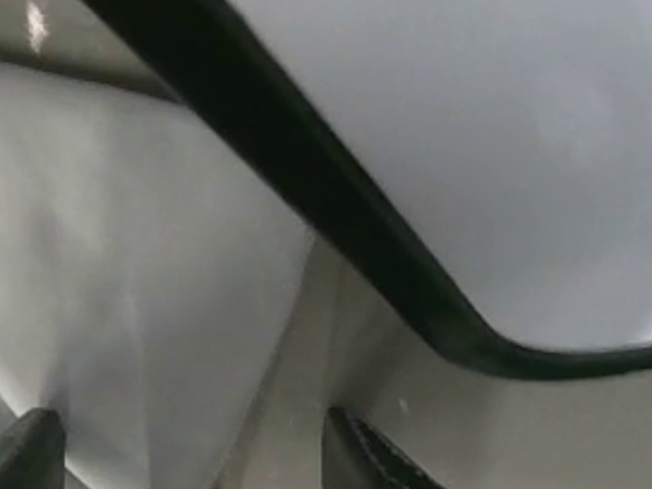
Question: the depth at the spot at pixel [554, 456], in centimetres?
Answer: 14.8 centimetres

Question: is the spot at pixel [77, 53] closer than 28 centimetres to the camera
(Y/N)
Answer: Y

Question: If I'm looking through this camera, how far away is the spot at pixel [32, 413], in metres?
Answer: 0.134 metres

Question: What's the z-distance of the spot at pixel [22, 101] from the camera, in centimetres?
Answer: 13.4 centimetres

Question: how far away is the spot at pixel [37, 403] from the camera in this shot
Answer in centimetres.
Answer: 14.7 centimetres

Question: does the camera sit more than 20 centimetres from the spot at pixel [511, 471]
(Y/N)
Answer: N

